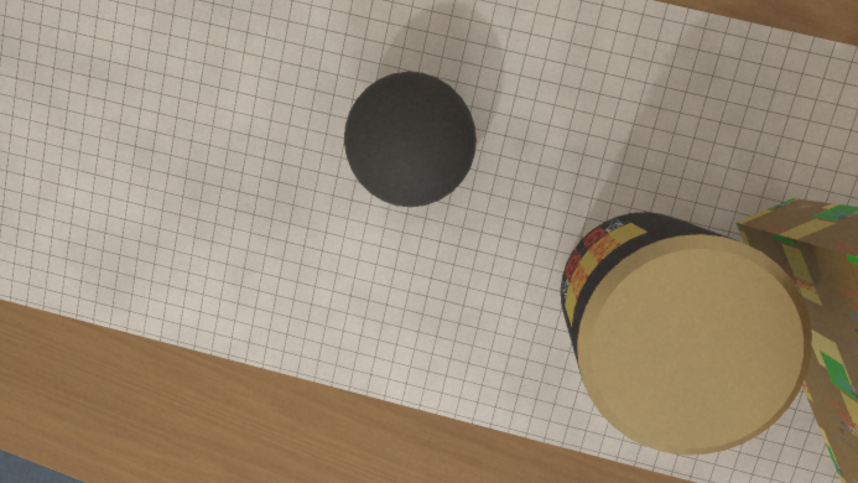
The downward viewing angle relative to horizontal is 80°.
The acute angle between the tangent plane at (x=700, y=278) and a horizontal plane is 0°.
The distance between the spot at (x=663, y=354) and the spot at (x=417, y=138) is 124 mm.
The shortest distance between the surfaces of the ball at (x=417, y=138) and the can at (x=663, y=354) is 59 mm.
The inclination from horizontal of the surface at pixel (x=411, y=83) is 53°.
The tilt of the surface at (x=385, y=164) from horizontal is 24°.
